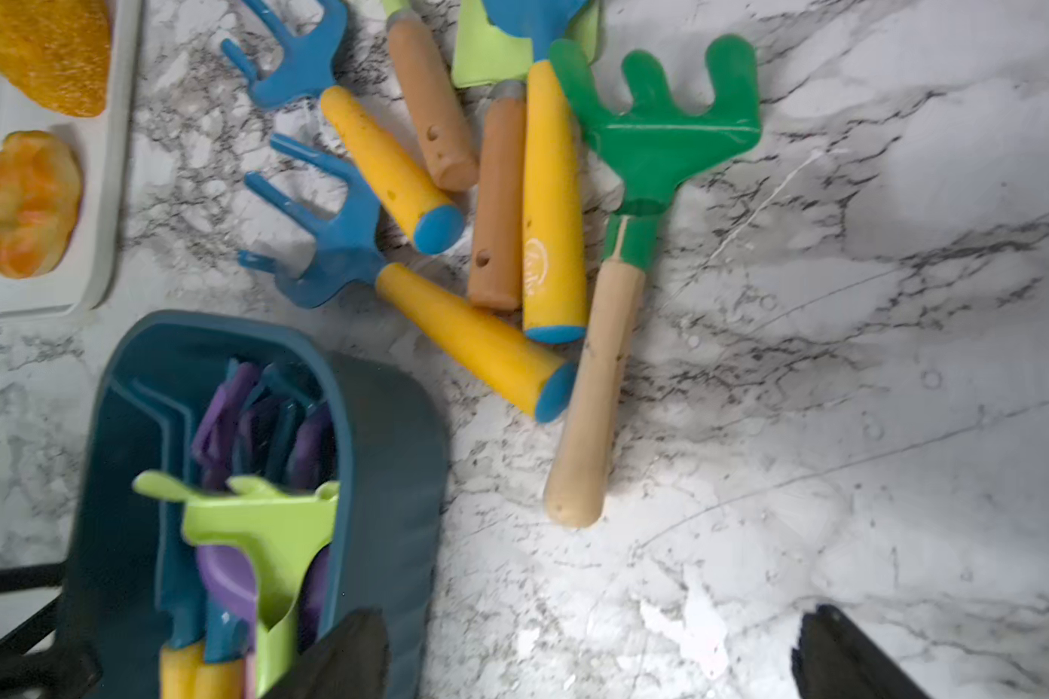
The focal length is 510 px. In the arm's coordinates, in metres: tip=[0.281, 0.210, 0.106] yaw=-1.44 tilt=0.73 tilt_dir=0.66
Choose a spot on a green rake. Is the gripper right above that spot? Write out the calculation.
Green rake: pixel (657, 128)
Where the gripper would land: (703, 545)
Offset right in the image ≈ -0.008 m
Offset up in the image ≈ 0.140 m
Image right, in the arm's axes = (cos(yaw), sin(yaw)) = (cos(-1.44), sin(-1.44)) = (0.130, -0.991)
Image up, in the arm's axes = (-sin(yaw), cos(yaw)) = (0.991, 0.130)
Move = offset right × image right + offset up × image up = -0.008 × (0.130, -0.991) + 0.140 × (0.991, 0.130) = (0.138, 0.026) m
New position = tip + move = (0.281, 0.210) + (0.138, 0.026) = (0.419, 0.236) m
Length of the move = √(0.138² + 0.026²) = 0.140 m
Lined up (within 0.02 m)? 0.140 ≥ 0.02, so no
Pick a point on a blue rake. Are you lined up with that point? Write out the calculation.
Blue rake: pixel (333, 245)
Where the gripper would land: (703, 545)
Offset right in the image ≈ -0.184 m
Offset up in the image ≈ 0.126 m
Image right, in the arm's axes = (cos(yaw), sin(yaw)) = (cos(-1.44), sin(-1.44)) = (0.130, -0.991)
Image up, in the arm's axes = (-sin(yaw), cos(yaw)) = (0.991, 0.130)
Move = offset right × image right + offset up × image up = -0.184 × (0.130, -0.991) + 0.126 × (0.991, 0.130) = (0.101, 0.199) m
New position = tip + move = (0.281, 0.210) + (0.101, 0.199) = (0.382, 0.409) m
Length of the move = √(0.101² + 0.199²) = 0.223 m
Lined up (within 0.02 m)? 0.223 ≥ 0.02, so no
